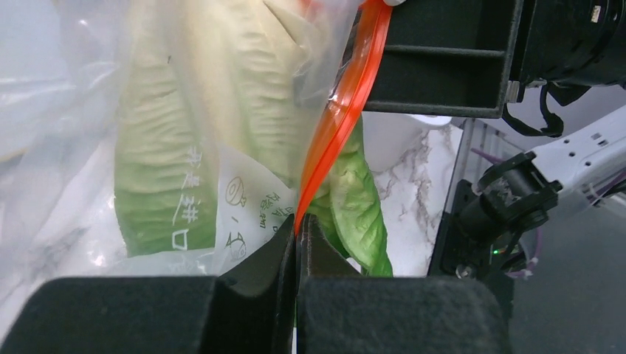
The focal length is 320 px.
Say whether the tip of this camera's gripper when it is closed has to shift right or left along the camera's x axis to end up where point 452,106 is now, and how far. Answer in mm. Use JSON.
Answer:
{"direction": "right", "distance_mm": 62}

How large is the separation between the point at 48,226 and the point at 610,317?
2.495 ft

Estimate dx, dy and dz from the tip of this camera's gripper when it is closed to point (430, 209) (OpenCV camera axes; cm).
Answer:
(18.9, 2.7, 36.0)

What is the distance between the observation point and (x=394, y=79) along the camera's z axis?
12.6 centimetres

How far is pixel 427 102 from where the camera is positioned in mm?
129

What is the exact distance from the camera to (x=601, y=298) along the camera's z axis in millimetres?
499

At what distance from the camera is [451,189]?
553 millimetres

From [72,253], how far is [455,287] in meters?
0.399

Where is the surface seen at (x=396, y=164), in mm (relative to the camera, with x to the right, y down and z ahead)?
(137, -29, 549)

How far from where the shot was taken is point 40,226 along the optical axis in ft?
1.085

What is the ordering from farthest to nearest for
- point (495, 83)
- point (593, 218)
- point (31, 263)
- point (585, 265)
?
point (593, 218) → point (585, 265) → point (31, 263) → point (495, 83)

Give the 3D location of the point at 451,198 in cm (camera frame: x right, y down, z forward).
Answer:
(23.0, 2.9, 54.1)

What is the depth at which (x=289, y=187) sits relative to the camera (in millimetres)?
139

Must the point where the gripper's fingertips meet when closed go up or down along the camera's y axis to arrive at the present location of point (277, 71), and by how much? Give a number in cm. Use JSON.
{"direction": "up", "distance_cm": 6.6}

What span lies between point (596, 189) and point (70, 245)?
34.40 inches

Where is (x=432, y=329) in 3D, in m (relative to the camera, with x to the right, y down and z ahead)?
(0.011, 0.014, 0.030)

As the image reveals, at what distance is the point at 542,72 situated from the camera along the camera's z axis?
0.536 ft

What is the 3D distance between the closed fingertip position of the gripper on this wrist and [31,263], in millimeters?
321

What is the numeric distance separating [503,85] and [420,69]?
0.031m

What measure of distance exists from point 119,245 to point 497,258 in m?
0.506

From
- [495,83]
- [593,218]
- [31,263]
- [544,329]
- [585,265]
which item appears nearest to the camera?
[495,83]

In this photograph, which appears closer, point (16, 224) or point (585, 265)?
point (16, 224)

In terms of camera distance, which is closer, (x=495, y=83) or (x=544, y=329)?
(x=495, y=83)

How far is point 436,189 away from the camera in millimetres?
543

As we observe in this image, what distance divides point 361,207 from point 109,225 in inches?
12.81

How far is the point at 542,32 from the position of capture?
0.130 m

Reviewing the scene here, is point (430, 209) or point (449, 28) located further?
point (430, 209)
